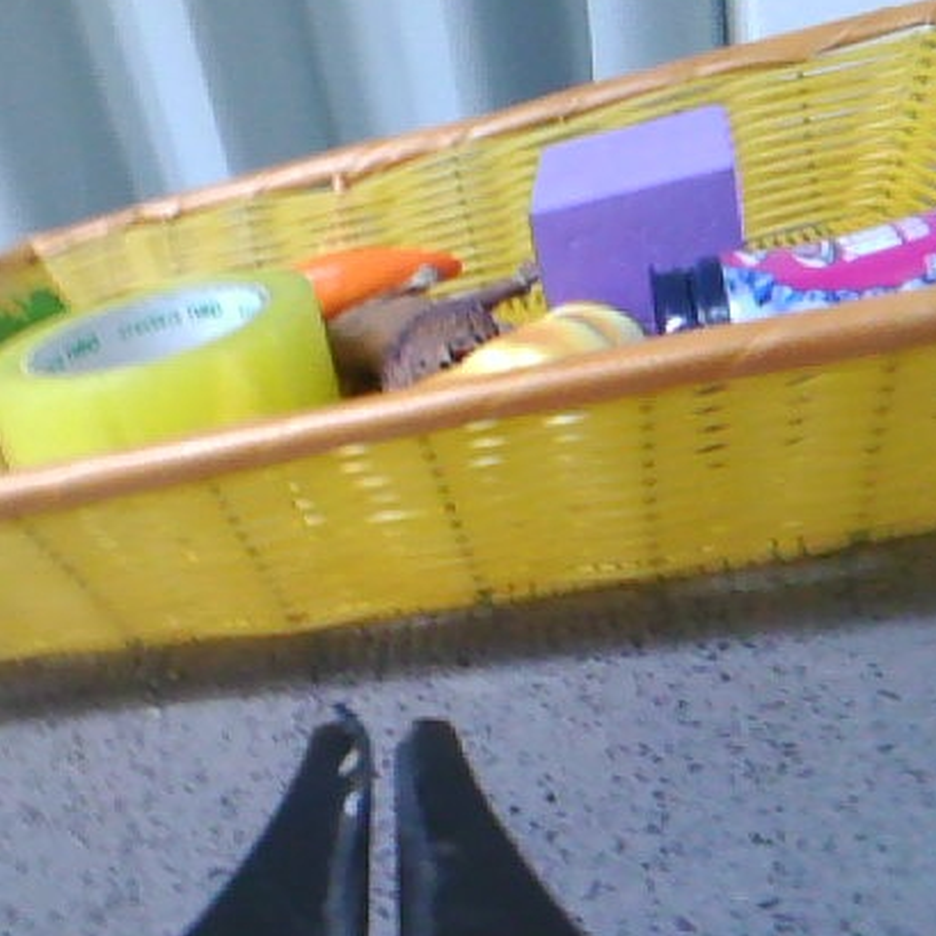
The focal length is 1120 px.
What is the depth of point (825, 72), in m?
0.41
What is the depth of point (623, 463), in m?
0.22
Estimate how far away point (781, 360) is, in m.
0.19
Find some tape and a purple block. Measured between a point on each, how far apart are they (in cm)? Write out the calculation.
Tape: at (177, 358), depth ≈ 32.4 cm
Purple block: at (630, 200), depth ≈ 33.5 cm
Difference in the image plane ≈ 14.2 cm
Depth difference = 33.5 − 32.4 = 1.1 cm
Distance = √(difference in the image plane² + depth difference²) = √(14.2² + 1.1²) = 14.2 cm
